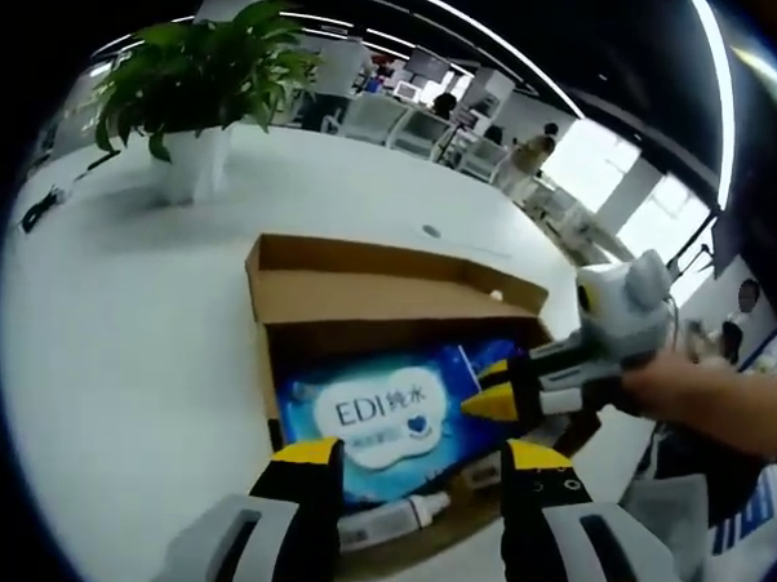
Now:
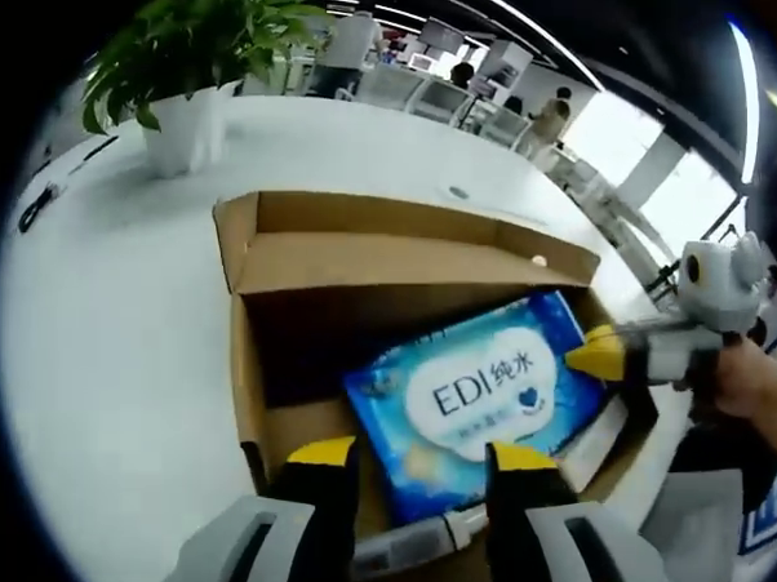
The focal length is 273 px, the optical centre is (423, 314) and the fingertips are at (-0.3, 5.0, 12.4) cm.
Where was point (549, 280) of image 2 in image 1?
[501, 313]
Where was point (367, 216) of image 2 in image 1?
[358, 258]
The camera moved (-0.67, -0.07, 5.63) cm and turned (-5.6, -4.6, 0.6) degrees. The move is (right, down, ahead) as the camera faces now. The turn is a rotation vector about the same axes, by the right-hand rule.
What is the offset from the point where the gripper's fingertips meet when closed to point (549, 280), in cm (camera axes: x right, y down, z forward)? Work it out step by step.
Same point in image 1: (501, 313)
Lens distortion: too large to triangulate
Depth ≈ 21.4 cm
Right of the camera ≈ 10.7 cm
Down from the camera ≈ -2.9 cm
Offset = (right, down, depth) − fingertips = (10.7, -2.9, 21.4) − (-0.3, 5.0, 12.4) = (11.0, -7.9, 9.0) cm
Would closing now pinch that exact spot? no
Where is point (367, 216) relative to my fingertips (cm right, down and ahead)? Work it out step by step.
Same point in image 1: (358, 258)
Lens distortion: too large to triangulate
Depth ≈ 26.0 cm
Right of the camera ≈ -5.7 cm
Down from the camera ≈ -10.0 cm
Offset = (right, down, depth) − fingertips = (-5.7, -10.0, 26.0) − (-0.3, 5.0, 12.4) = (-5.4, -15.0, 13.6) cm
Would closing now pinch that exact spot? no
